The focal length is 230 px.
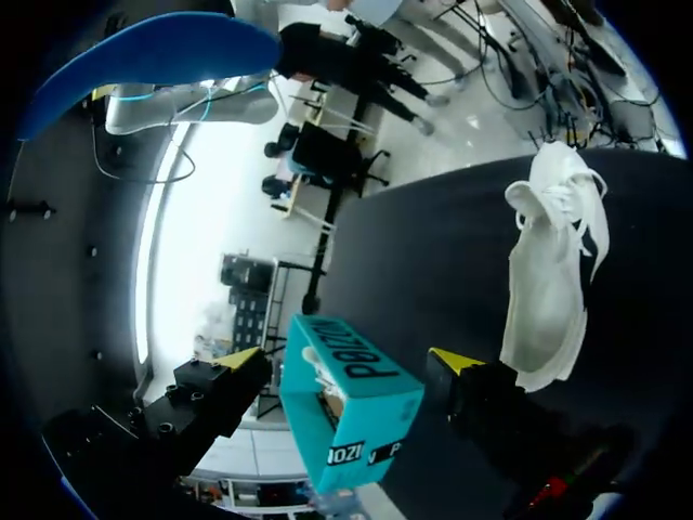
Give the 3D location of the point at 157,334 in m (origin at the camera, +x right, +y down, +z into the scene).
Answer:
(-2.831, 1.023, 2.434)

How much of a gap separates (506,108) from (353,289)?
0.983m

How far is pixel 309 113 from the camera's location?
2.801 m

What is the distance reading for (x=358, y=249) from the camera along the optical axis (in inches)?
27.43

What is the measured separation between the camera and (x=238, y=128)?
2.539 m

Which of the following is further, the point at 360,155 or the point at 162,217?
the point at 162,217

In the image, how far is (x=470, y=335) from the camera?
30.0 cm

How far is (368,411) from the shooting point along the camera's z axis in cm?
29.5

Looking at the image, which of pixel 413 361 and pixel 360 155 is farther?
pixel 360 155

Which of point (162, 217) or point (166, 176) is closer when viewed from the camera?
point (166, 176)

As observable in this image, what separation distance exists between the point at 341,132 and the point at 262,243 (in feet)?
6.705

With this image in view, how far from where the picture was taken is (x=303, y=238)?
3138mm

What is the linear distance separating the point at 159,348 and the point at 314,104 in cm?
428.0

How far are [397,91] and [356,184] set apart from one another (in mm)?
1403

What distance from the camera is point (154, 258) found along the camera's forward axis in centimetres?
232.8

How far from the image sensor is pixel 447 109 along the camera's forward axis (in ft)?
4.646

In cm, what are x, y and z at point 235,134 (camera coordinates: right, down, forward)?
(-155.7, -183.0, 254.3)
